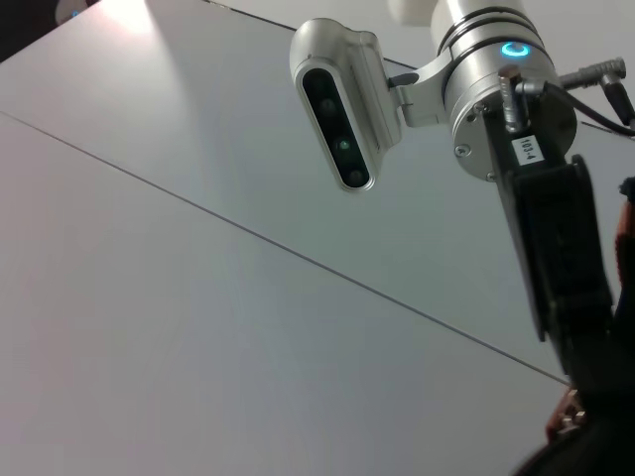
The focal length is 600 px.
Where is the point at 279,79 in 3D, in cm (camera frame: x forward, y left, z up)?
(90.2, 4.7, 24.0)

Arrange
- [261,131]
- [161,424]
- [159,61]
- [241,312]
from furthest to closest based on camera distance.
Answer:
[159,61] → [261,131] → [241,312] → [161,424]

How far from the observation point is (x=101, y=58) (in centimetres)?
94.8

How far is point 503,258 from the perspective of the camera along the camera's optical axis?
678mm

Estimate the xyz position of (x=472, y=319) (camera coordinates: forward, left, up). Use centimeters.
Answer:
(62.8, -16.7, -8.2)

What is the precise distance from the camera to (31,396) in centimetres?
58.2

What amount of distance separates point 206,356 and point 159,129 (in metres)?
0.369

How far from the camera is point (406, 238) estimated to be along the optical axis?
2.295 feet

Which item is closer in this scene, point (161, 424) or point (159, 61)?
point (161, 424)

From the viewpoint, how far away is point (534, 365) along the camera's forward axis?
23.38 inches

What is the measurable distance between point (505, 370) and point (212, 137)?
47.8cm

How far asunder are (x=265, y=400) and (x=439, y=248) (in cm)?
26.3

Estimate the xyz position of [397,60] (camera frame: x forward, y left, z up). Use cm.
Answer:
(91.2, -13.0, 27.0)

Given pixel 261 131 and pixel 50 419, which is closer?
pixel 50 419

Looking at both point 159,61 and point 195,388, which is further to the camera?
point 159,61

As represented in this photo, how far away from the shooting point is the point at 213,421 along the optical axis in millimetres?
562

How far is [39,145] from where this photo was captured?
0.817 m

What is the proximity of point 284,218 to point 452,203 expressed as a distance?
20.5 cm

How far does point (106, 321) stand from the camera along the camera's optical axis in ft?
2.083

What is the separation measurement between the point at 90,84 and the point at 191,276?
407mm

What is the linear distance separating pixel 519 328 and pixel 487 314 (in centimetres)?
3.3

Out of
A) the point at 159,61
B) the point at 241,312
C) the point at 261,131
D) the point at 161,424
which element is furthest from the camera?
the point at 159,61

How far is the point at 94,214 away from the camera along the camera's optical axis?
734 millimetres
